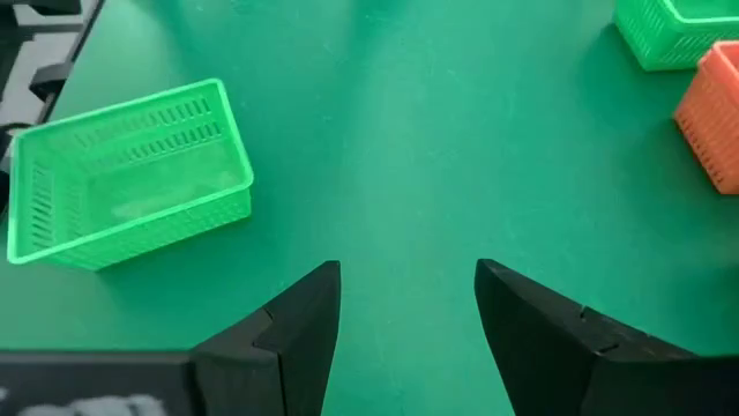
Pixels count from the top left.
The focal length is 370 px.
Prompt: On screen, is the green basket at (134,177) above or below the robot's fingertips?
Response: above

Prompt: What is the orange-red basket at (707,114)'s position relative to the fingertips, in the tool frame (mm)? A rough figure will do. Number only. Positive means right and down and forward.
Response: [262, -23, 212]

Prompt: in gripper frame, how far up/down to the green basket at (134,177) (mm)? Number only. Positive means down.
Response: 29

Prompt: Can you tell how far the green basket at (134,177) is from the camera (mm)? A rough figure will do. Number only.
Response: 317

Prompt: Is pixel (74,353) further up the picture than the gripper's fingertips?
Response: no

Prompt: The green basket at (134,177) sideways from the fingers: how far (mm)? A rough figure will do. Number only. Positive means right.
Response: -213

